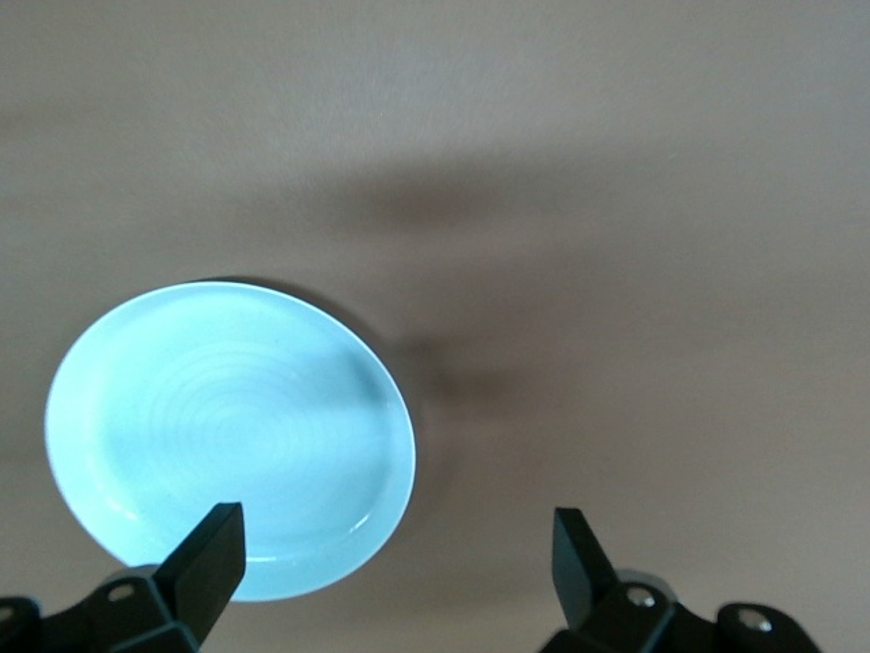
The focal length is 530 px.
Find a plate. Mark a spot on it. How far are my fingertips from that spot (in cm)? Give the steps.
Where the fingertips would meet: pixel (403, 520), depth ≈ 16.4 cm
Plate: pixel (207, 393), depth ≈ 27.8 cm
Forward = object depth - fingertip depth = 27.8 - 16.4 = 11.4 cm
Right of the fingertips ≈ -11.2 cm
Down from the fingertips ≈ -2.5 cm
Straight-line distance = √(forward² + right² + down²) = √(11.4² + (-11.2)² + (-2.5)²) = 16.2 cm
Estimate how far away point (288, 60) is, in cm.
23.5
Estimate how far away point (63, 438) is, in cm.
27.2
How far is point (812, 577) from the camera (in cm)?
33.0
